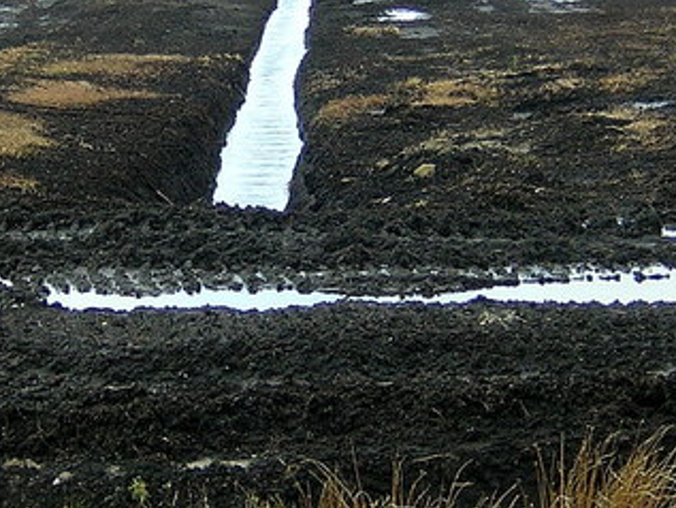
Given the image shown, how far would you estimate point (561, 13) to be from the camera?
85.6 feet

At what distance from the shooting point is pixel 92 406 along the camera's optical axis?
8.39 metres

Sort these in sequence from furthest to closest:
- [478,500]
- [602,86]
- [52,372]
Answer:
1. [602,86]
2. [52,372]
3. [478,500]

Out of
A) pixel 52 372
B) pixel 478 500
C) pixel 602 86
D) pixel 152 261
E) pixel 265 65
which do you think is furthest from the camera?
pixel 265 65

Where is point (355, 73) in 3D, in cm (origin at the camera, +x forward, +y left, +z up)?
(2035, -28, 294)

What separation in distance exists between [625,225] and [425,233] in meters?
2.05

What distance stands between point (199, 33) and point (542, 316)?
611 inches

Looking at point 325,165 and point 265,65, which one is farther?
point 265,65

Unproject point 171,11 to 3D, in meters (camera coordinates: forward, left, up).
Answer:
(26.32, 3.54, 5.16)

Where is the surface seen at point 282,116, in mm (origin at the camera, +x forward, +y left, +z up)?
(19544, 868, 2155)

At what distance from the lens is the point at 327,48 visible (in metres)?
22.6

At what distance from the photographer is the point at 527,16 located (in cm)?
2581

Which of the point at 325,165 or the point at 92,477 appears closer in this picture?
the point at 92,477

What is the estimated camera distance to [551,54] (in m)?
21.6

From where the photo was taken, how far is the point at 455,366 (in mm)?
9110

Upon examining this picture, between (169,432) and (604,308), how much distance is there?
158 inches

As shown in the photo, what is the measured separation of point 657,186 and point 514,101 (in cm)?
438

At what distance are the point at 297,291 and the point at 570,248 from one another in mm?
2760

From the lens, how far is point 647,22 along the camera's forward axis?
24621mm

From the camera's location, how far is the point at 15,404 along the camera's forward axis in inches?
328

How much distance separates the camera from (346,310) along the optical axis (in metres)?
10.3

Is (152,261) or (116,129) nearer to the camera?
(152,261)

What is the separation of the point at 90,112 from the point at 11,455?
1070 centimetres
